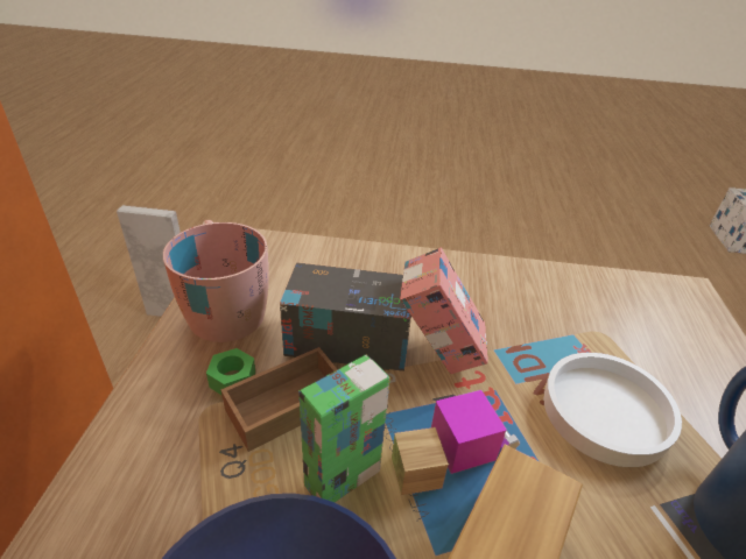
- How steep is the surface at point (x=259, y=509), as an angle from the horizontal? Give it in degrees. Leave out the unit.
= 40
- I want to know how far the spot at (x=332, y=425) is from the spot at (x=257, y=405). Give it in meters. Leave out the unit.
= 0.123
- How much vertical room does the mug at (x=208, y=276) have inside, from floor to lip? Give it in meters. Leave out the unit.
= 0.071
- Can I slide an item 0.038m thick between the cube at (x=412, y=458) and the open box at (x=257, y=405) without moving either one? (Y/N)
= Y
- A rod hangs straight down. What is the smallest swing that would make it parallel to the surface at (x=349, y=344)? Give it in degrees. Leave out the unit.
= 0
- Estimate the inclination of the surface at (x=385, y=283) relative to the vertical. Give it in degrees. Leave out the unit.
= 90
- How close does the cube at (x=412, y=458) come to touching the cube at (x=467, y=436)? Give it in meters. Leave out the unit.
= 0.007
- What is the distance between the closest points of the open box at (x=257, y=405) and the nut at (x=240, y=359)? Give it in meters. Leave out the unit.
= 0.008
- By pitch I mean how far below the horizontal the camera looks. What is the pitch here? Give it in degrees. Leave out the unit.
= 38
